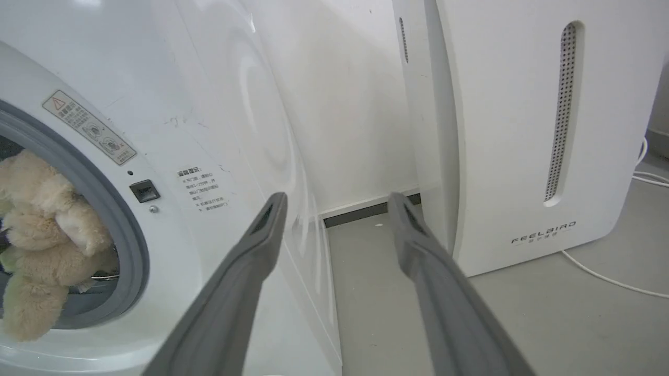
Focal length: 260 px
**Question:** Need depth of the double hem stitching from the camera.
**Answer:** No double hem stitching in this image.

**Question:** In this picture, how far from the camera is the grey gasket?
**Answer:** 0.298 m.

